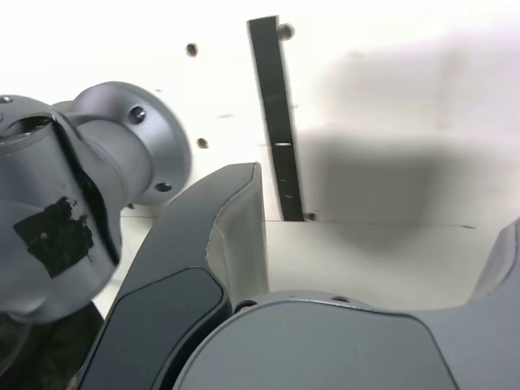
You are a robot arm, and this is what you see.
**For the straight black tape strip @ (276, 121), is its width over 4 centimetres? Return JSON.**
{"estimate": false}

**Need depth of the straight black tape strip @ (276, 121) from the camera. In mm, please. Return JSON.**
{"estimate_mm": 219}

